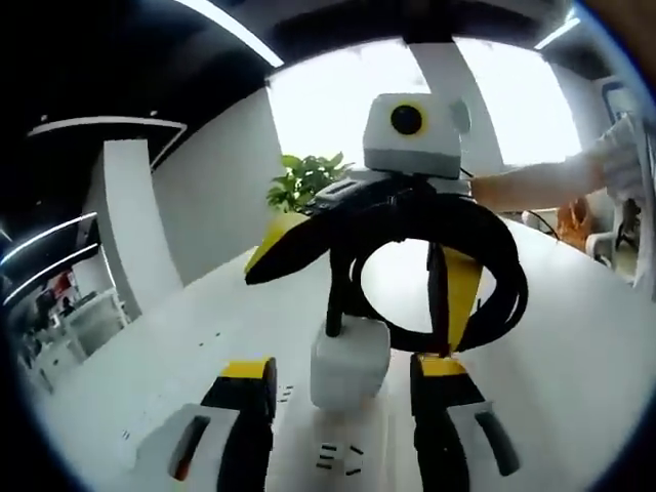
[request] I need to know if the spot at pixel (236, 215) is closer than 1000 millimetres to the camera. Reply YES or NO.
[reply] NO
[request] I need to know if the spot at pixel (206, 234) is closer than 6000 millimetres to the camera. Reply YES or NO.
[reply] YES
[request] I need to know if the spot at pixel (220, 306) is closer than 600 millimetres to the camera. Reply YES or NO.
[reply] YES
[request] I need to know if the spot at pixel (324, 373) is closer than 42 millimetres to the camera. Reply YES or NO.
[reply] NO
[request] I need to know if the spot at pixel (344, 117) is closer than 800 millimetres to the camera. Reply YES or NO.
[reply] NO
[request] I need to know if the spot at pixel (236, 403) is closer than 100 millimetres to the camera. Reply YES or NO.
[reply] YES
